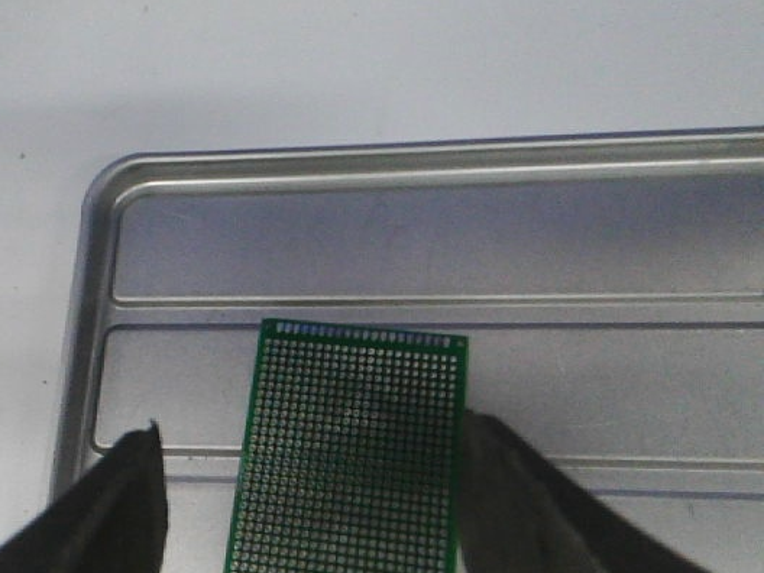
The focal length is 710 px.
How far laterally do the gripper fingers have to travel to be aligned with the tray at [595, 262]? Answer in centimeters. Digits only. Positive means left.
-8.2

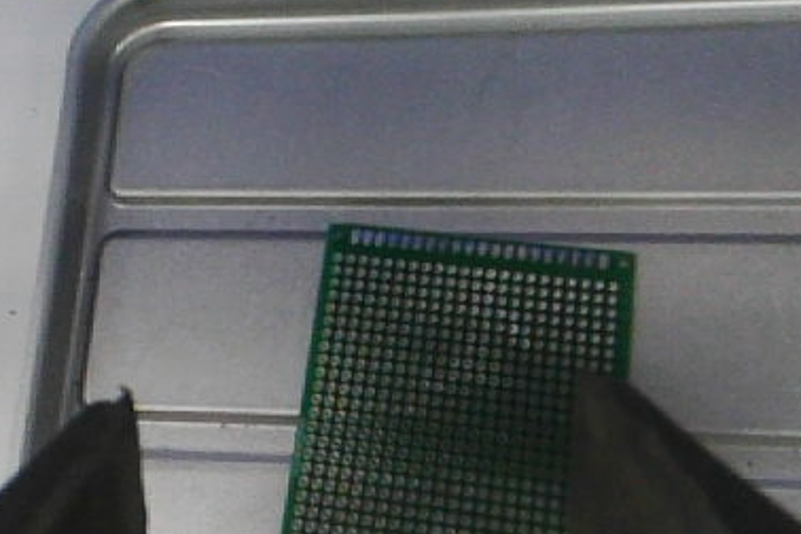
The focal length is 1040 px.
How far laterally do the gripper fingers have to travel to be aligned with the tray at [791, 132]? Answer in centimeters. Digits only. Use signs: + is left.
-8.5

